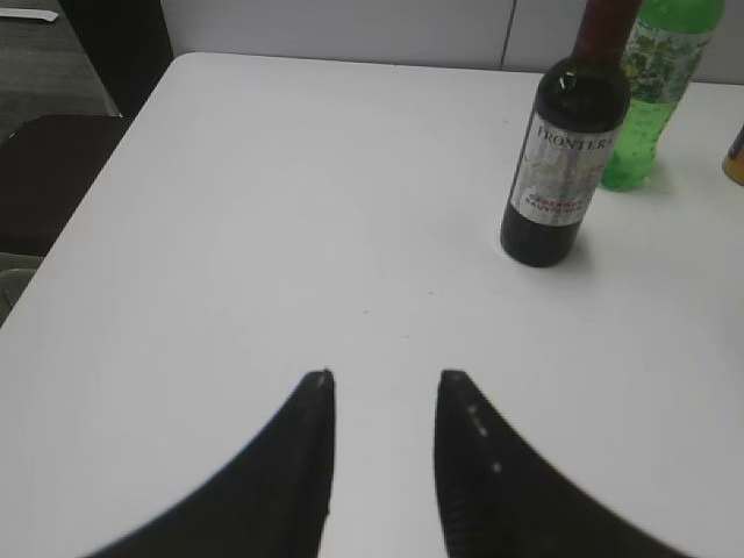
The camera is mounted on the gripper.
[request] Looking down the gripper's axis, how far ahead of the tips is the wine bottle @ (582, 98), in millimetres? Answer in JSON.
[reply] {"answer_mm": 262}
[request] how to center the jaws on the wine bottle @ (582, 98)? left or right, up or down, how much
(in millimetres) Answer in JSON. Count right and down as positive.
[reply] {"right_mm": 123, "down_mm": -43}
